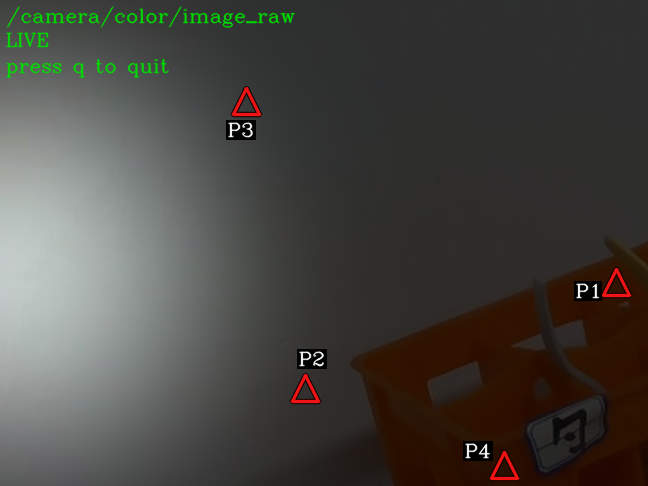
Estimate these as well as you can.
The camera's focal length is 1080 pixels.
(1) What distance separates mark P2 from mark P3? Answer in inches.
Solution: Just about 7.0 inches.
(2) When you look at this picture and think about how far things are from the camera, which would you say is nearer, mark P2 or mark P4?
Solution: Mark P4 is the nearer one.
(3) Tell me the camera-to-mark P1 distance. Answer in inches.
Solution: Roughly 24.1 inches from the viewpoint.
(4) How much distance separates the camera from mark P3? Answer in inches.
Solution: That's 24.3 inches.
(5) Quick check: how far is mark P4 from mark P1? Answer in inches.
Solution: Best guess: 7.9 inches.
